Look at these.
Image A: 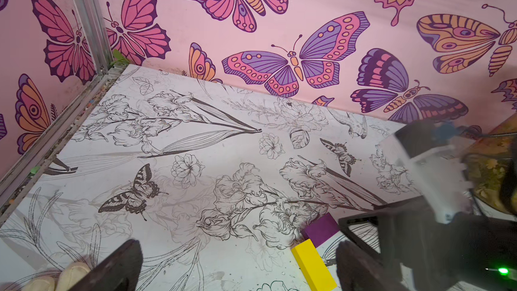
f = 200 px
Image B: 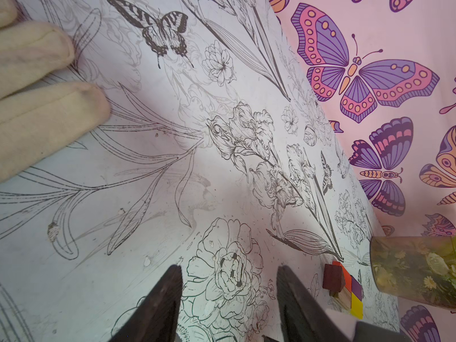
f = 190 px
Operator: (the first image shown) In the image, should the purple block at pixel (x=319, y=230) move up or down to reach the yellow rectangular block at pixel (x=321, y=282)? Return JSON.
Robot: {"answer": "down"}
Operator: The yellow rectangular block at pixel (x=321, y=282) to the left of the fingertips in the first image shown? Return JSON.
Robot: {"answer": false}
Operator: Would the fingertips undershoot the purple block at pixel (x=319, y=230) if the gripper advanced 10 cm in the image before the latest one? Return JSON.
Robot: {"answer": true}
